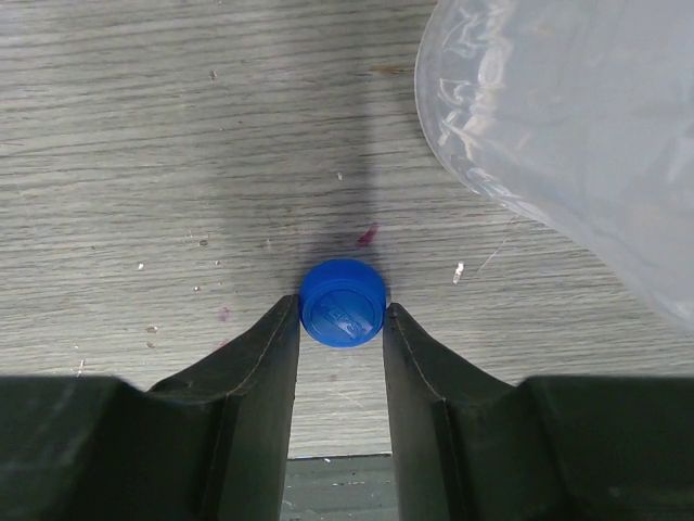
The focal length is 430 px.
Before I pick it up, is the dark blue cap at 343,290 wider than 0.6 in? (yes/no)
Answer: yes
